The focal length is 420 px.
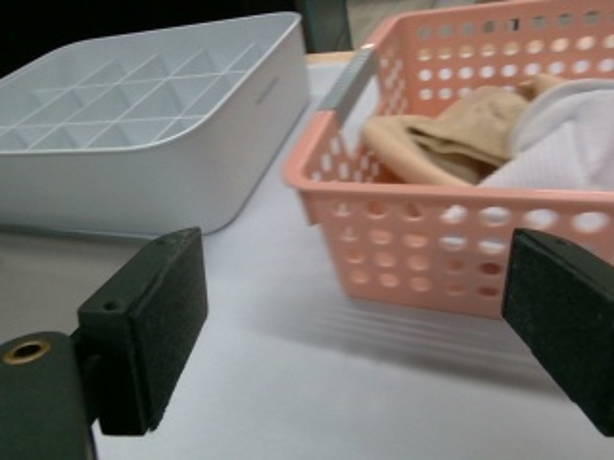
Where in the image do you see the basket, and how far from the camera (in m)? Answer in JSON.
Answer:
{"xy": [492, 238], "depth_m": 0.157}

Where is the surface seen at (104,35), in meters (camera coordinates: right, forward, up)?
(-0.615, 1.279, 0.592)

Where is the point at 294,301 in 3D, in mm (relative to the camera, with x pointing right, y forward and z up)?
(-7, 233, -40)

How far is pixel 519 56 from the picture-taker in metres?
0.286

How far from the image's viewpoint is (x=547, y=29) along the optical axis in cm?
27.0

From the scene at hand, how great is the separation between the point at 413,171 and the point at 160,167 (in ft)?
0.485

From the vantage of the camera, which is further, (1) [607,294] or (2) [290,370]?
(2) [290,370]

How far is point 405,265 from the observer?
18.7cm

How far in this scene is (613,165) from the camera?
189 millimetres

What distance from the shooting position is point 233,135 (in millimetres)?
279

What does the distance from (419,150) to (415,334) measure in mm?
113

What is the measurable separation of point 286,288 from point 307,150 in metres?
0.088

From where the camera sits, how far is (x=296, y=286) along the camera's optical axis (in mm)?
241

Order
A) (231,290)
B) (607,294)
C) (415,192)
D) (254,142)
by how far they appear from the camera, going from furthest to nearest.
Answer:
(254,142) > (231,290) > (415,192) > (607,294)

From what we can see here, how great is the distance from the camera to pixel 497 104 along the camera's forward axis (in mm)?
253

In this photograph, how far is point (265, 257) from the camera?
0.868 ft

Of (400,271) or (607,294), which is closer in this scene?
(607,294)

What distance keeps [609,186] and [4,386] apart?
0.752 ft
